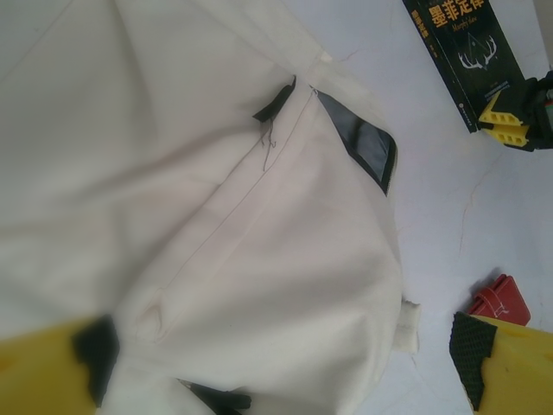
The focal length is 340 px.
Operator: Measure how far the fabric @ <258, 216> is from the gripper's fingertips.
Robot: 18.4 centimetres
